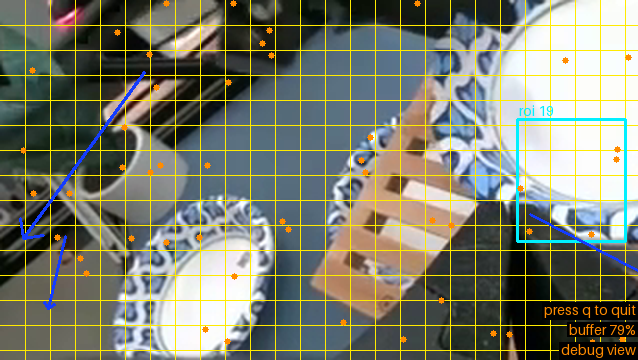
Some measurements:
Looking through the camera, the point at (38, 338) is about ninety-seven centimetres away.
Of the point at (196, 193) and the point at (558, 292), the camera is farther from the point at (196, 193).
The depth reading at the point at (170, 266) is seventy-eight centimetres.
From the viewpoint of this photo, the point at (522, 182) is thirty-two centimetres away.
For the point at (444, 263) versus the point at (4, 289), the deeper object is the point at (4, 289).
